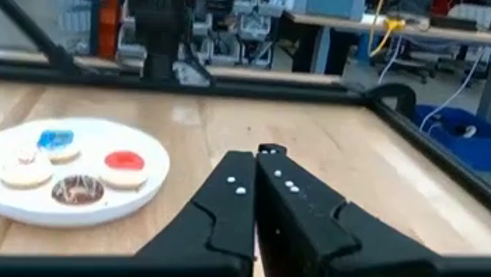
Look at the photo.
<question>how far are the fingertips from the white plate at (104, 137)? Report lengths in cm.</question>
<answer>43.5 cm.</answer>
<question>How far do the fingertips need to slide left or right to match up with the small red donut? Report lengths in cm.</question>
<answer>9.7 cm to the left.</answer>
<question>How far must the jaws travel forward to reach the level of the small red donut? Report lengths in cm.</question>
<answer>30.9 cm.</answer>
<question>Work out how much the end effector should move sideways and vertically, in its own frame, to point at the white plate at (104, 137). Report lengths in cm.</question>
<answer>13.1 cm to the left; 18.5 cm down.</answer>
